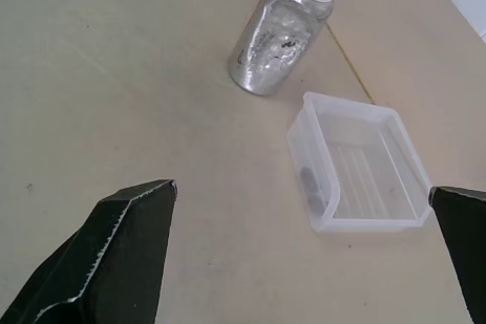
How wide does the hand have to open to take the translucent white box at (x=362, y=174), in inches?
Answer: roughly 4.0 in
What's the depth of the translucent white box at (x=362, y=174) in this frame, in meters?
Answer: roughly 0.354 m
